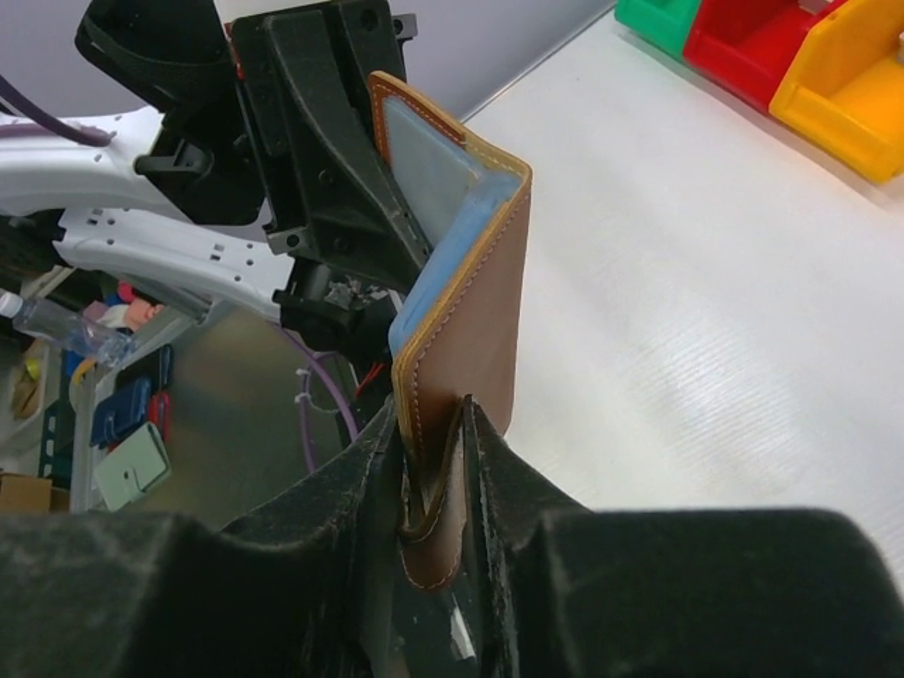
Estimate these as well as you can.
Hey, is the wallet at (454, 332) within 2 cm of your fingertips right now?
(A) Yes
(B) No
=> B
